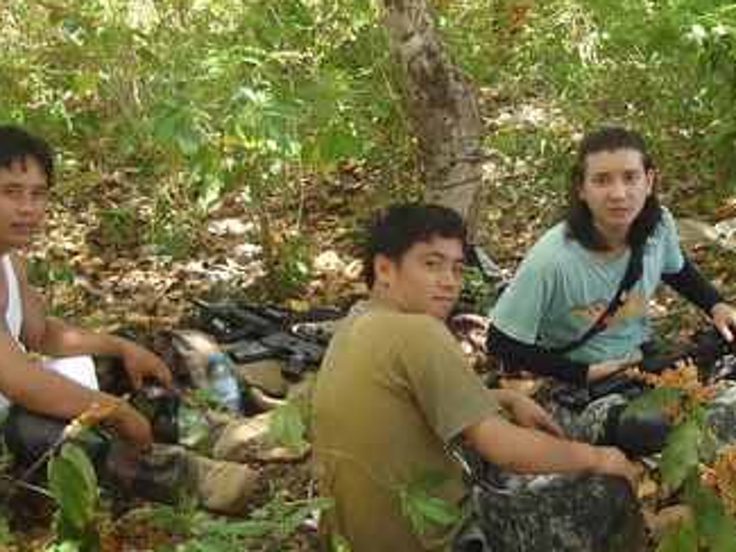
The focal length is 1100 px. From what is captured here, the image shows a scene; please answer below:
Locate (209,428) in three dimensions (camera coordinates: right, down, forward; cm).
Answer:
(-60, 58, 440)

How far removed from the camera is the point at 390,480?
117 inches

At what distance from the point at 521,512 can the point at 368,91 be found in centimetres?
321

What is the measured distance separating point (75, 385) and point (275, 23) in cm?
256

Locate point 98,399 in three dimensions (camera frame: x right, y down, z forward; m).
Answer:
(-0.88, 0.40, 3.80)

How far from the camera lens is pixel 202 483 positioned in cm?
394

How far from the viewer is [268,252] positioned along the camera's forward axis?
594 centimetres

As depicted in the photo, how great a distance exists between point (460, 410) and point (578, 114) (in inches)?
144

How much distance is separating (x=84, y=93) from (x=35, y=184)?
113 inches

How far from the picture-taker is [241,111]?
4888mm

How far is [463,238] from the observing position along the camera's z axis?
10.4ft

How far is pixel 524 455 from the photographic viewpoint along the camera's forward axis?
292cm

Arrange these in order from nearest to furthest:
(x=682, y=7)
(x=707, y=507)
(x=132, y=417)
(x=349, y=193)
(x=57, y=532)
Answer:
(x=707, y=507) → (x=57, y=532) → (x=132, y=417) → (x=682, y=7) → (x=349, y=193)

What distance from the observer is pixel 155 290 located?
6.17 m

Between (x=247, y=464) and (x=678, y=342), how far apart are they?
5.99ft

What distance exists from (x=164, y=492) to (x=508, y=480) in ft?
4.00

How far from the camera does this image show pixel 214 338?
5095 mm

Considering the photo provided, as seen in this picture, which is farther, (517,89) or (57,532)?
(517,89)

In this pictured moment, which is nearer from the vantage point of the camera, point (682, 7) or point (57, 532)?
point (57, 532)

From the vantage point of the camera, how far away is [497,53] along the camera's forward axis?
7.60m

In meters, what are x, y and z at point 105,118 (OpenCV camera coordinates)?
(-1.73, -1.05, 7.55)

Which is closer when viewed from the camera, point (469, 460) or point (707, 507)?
point (707, 507)

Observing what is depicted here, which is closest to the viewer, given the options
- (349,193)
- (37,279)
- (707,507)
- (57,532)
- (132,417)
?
(707,507)
